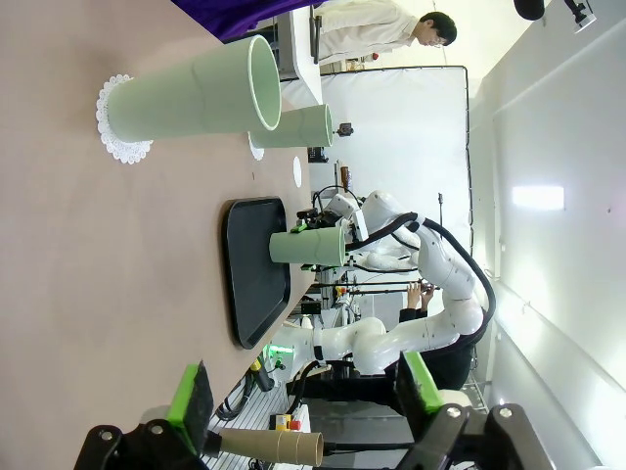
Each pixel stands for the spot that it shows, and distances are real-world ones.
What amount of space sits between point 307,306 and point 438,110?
243.7cm

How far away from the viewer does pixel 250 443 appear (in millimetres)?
737

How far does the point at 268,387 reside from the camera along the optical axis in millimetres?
1015

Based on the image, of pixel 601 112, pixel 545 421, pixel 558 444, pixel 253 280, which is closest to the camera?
pixel 253 280

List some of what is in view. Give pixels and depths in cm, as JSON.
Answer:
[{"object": "empty coaster", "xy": [295, 171], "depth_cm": 106.0}]

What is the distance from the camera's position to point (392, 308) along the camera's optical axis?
2736 mm

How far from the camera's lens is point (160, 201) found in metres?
0.392

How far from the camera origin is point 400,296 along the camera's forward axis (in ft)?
8.951

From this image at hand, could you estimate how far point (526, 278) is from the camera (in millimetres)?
3050

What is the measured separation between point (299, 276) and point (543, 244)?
8.777ft

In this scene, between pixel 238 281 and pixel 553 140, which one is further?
pixel 553 140

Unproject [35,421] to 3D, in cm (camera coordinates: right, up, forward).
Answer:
(-20.8, -13.8, 18.7)

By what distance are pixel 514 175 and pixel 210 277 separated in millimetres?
3620

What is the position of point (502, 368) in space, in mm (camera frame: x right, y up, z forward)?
(2270, -1492, 3543)

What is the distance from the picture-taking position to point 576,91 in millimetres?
1878

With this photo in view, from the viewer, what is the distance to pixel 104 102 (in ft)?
0.937

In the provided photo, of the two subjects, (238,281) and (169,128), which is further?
(238,281)

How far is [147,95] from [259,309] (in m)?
0.501
